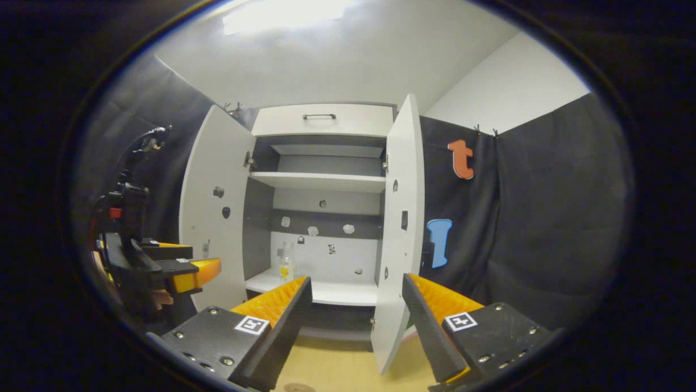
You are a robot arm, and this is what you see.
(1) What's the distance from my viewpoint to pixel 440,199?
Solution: around 36.0 inches
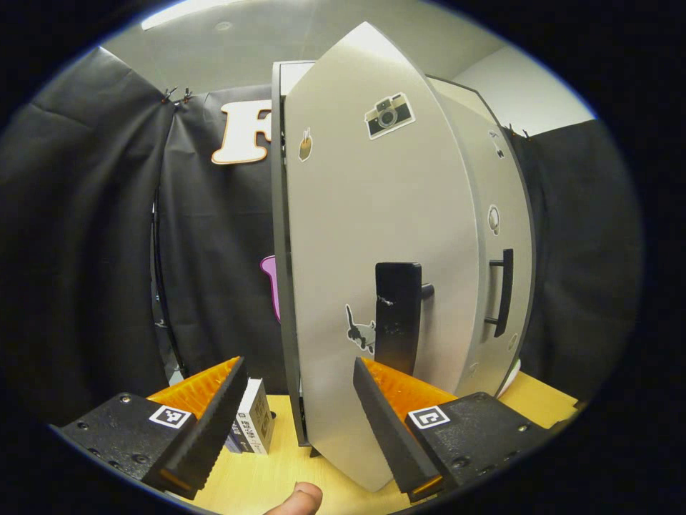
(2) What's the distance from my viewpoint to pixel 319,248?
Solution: around 10.2 inches
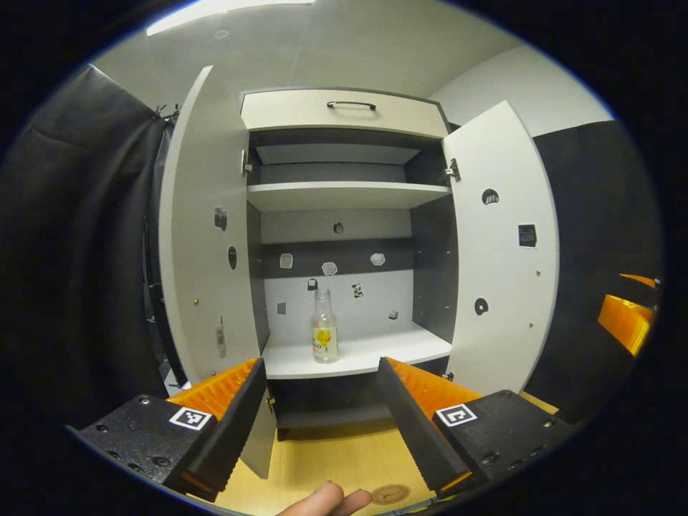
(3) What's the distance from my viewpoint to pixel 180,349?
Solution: around 6.0 inches
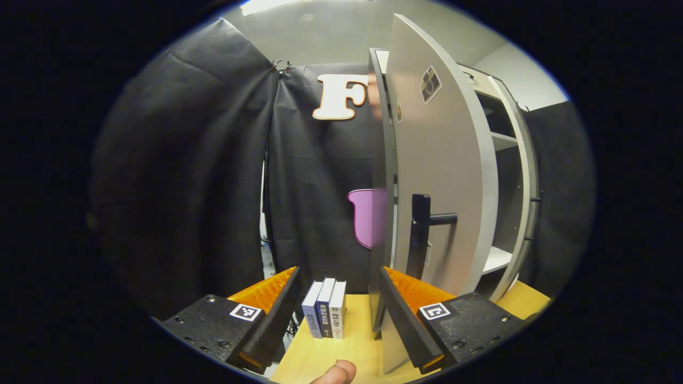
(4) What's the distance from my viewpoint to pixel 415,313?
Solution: around 2.7 inches
